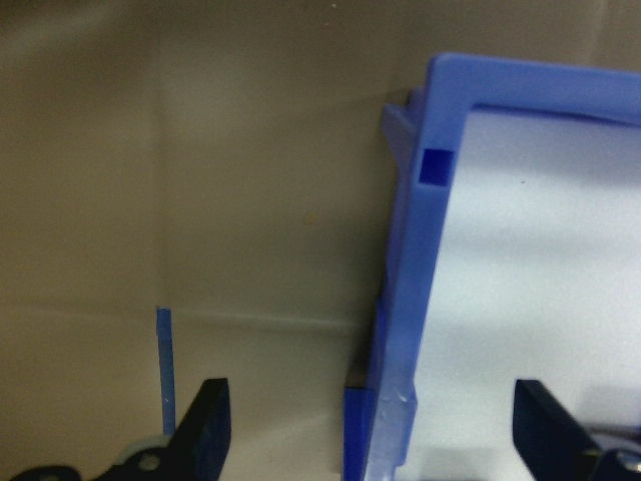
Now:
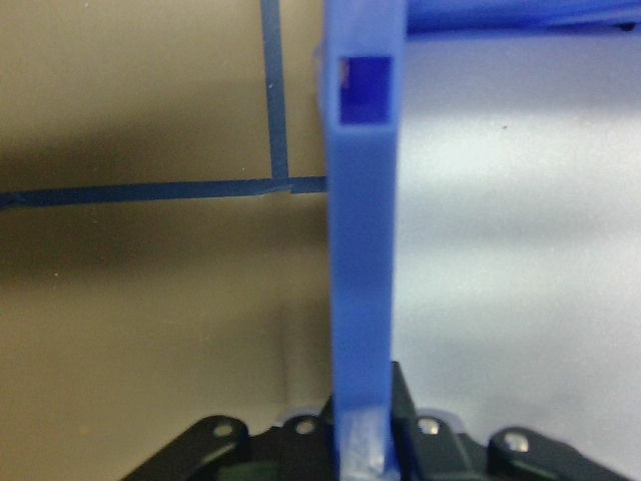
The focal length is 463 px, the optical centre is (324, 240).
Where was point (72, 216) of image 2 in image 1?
out of view
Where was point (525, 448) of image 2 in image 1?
on the gripper
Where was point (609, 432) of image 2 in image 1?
out of view
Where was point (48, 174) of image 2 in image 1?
out of view
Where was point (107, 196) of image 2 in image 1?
out of view
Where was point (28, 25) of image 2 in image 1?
out of view
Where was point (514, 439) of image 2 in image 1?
on the gripper
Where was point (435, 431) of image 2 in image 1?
on the gripper
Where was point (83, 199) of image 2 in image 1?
out of view
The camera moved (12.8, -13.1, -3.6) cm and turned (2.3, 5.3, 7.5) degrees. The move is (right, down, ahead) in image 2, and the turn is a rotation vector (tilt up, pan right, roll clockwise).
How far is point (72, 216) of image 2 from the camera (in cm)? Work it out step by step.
Same point in image 1: out of view, so can't triangulate
Depth by eye ≈ 27.0 cm
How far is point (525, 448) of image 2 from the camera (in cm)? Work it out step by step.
Same point in image 1: it moves with the camera, so can't triangulate
Depth by eye ≈ 10.3 cm
